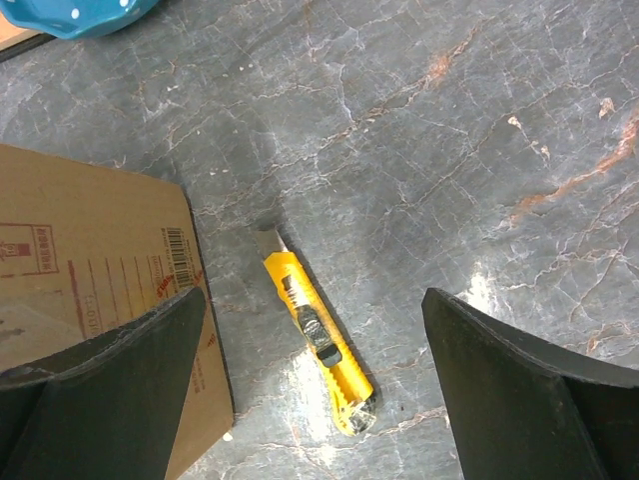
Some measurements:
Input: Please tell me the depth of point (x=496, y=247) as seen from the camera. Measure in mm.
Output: 236 mm
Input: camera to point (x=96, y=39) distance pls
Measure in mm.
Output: 312 mm
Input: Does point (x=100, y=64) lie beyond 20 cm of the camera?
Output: yep
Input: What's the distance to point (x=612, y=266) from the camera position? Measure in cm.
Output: 22.0 cm
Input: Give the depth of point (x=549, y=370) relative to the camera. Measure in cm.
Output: 7.3 cm
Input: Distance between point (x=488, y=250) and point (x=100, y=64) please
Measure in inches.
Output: 12.8 in
